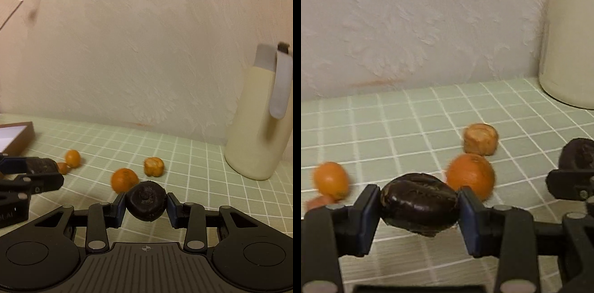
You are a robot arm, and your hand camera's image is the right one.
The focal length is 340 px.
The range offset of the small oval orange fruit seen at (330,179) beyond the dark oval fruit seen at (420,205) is 13 centimeters.
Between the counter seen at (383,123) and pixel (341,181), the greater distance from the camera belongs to the counter seen at (383,123).
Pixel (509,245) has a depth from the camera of 9 centimeters.
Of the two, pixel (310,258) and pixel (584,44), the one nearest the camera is pixel (310,258).
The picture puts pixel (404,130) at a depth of 38 centimeters.
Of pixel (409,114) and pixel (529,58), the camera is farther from pixel (529,58).
